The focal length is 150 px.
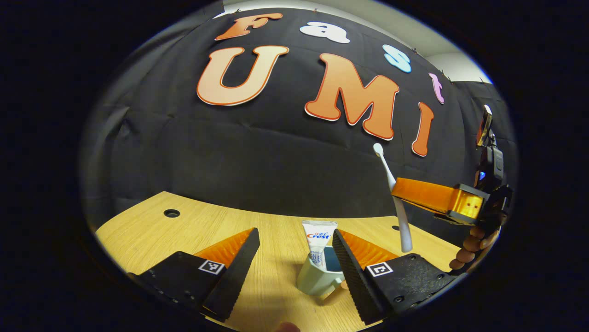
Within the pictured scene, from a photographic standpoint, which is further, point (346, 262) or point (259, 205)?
point (259, 205)

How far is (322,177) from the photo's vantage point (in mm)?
530

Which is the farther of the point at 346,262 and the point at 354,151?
the point at 354,151

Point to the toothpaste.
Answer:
(318, 242)

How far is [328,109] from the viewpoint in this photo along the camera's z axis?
1.514ft

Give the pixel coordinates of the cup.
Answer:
(315, 276)

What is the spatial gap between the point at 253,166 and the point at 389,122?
0.58m

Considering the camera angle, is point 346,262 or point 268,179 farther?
point 268,179

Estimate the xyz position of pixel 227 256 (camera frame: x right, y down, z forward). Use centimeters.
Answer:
(-5.0, 7.4, 8.4)

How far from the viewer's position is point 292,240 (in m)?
0.40

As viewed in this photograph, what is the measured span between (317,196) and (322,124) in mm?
301

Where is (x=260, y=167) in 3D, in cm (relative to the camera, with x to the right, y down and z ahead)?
(-11.8, -0.6, 49.3)

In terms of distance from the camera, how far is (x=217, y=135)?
44.4 cm

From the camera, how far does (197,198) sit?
497 mm

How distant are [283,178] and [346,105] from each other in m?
0.38

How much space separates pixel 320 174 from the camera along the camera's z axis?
52.6cm

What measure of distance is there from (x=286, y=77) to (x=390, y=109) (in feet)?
1.48

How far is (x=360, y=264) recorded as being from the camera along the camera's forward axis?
7.2cm

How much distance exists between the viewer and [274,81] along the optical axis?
0.41 m
